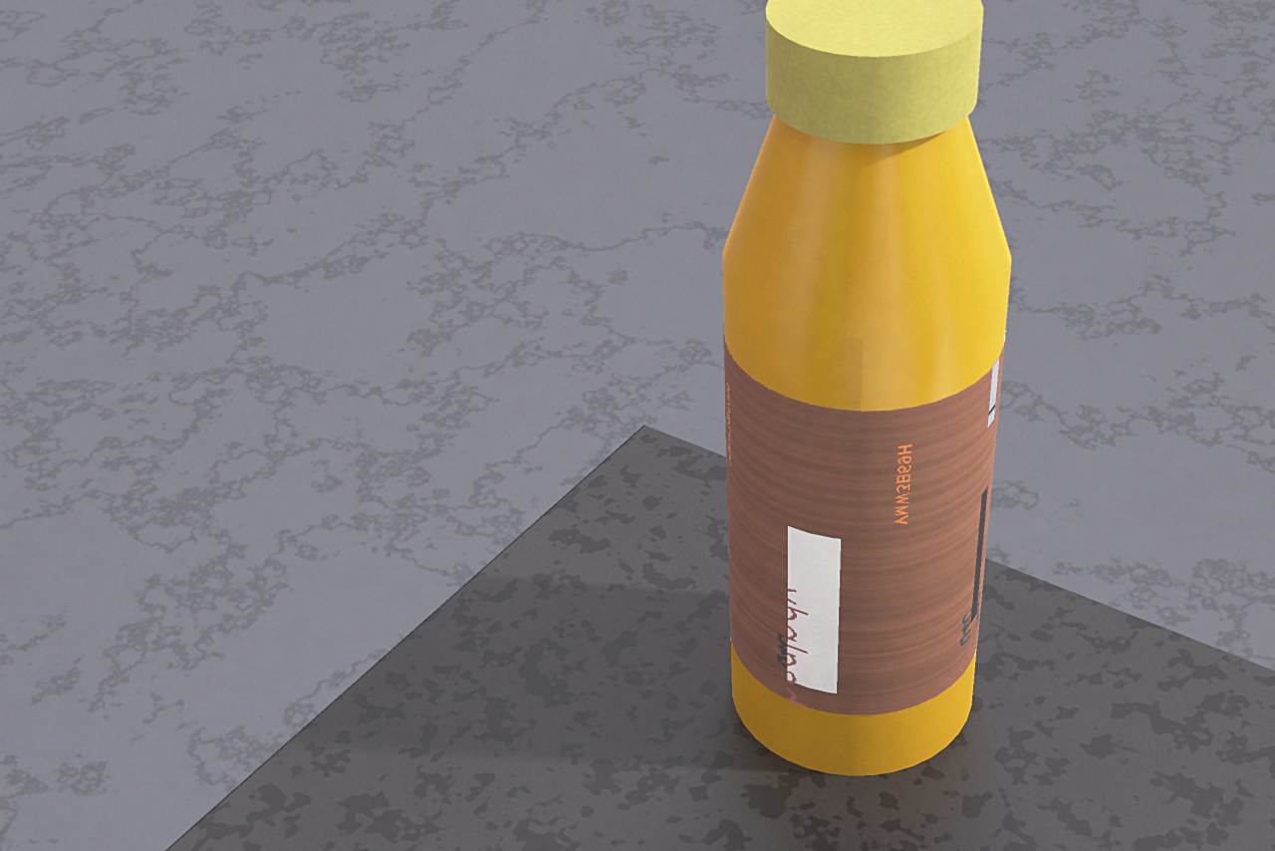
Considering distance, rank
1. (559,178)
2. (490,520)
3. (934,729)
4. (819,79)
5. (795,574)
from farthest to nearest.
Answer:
1. (559,178)
2. (490,520)
3. (934,729)
4. (795,574)
5. (819,79)

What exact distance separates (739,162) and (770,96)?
2.032 metres

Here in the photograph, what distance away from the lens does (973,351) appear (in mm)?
269

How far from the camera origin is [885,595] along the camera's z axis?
291 mm

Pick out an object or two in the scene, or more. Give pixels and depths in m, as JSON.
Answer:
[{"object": "bottle", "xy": [863, 386], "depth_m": 0.266}]

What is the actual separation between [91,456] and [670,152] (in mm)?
833

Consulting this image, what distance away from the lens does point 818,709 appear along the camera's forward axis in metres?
0.308

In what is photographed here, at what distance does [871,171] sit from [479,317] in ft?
5.833

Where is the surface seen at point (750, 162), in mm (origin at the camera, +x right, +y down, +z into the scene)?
(140, -325, 2266)

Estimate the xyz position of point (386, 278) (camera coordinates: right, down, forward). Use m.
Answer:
(-0.286, -0.168, 2.091)

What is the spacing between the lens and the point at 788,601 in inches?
11.68

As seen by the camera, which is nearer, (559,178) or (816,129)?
(816,129)

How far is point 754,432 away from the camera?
0.927ft

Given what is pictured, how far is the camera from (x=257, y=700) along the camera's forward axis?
1.560 meters

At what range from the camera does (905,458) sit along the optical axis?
0.275 meters

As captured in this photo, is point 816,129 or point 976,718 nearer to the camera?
point 816,129

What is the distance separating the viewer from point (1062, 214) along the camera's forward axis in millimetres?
2133

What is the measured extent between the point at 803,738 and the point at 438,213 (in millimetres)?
1932
